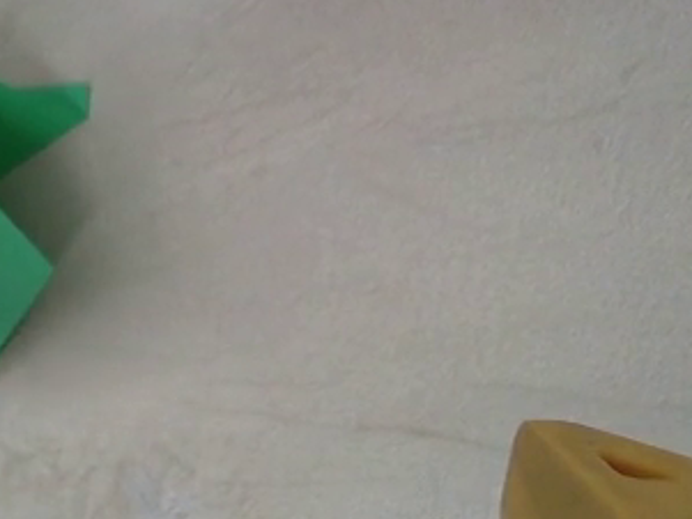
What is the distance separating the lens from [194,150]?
0.261 m

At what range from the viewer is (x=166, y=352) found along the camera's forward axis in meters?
0.268

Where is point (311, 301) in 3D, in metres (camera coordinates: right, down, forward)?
(-0.010, 0.011, 0.244)

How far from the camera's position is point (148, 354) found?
27.1 centimetres

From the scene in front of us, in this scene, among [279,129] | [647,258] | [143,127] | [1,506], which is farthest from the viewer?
[1,506]

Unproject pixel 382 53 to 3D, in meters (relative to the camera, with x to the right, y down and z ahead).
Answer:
(0.009, -0.052, 0.231)

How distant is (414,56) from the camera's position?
0.743ft

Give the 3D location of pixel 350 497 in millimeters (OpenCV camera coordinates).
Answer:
(0, 59, 240)

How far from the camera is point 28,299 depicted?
0.891ft

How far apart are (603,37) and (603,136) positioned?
0.022 metres

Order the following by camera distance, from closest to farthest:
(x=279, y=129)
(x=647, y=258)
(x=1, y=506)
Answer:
(x=647, y=258), (x=279, y=129), (x=1, y=506)

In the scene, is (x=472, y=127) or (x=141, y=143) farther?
(x=141, y=143)

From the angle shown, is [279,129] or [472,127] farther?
[279,129]

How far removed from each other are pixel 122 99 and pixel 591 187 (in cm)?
14.3

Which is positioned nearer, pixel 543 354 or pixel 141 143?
pixel 543 354

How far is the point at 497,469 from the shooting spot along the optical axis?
0.727 ft

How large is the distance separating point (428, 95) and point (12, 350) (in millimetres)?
169

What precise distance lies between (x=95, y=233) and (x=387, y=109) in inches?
4.21

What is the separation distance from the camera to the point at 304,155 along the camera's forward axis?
24.3cm

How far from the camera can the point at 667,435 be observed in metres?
0.204

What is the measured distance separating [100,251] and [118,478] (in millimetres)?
69

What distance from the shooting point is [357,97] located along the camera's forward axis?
0.235 meters

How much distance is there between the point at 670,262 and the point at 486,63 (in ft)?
0.194
